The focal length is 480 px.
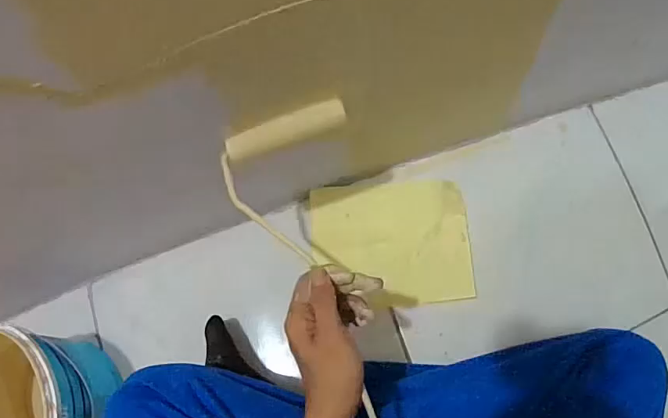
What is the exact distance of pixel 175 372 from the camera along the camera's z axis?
0.412 m

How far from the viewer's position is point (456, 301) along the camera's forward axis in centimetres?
59.1

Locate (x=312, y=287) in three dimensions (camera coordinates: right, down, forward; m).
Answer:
(-0.018, 0.067, 0.406)

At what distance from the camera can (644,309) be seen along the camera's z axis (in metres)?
0.566

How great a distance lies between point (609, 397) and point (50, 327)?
0.766 meters

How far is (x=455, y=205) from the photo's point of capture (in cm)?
62.6

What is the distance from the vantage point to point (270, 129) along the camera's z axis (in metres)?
0.434

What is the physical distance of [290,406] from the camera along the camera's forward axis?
457mm

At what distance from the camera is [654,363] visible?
1.412ft

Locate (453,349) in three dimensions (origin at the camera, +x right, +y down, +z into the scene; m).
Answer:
(0.152, 0.177, 0.576)

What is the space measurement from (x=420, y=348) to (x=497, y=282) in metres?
0.132

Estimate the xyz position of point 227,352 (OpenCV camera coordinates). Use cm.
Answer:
(-13.0, 17.3, 55.2)

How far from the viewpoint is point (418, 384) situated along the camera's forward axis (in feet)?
1.640

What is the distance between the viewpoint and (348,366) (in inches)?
14.61
